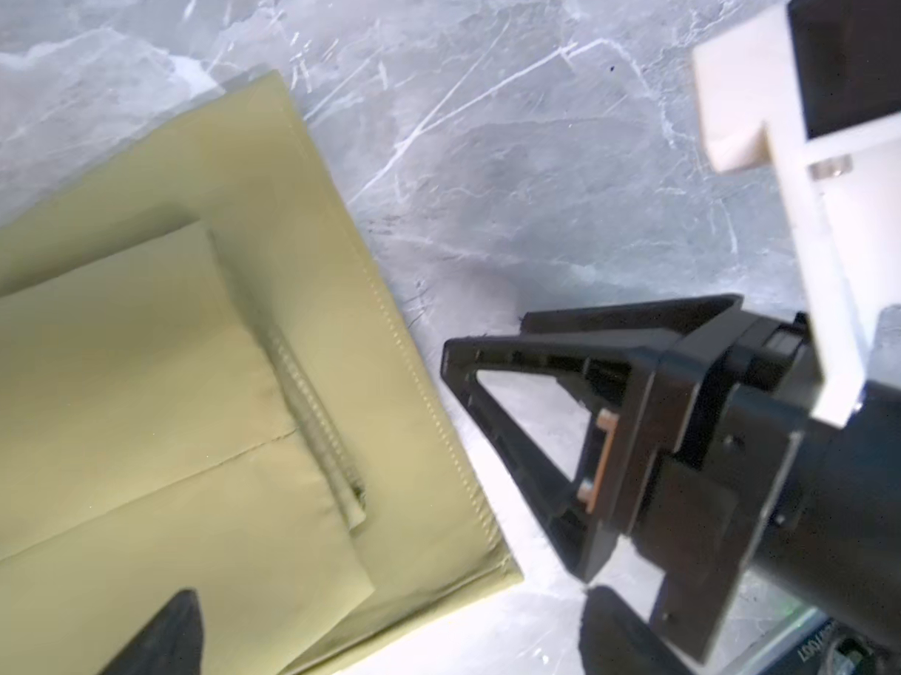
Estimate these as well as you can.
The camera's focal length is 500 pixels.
Question: What's the gripper-frame vertical offset between the gripper's line and the cloth located at (228, 168)?
A) 5.1 centimeters down
B) 5.1 centimeters up
Answer: B) 5.1 centimeters up

Question: Would the hand remain short of the cloth located at (228, 168) following a 30 centimeters forward move along its axis?
A) No
B) Yes
Answer: A) No

Question: Where does the cloth located at (228, 168) sit, left or right, with respect to the gripper?
A) left
B) right
Answer: A) left

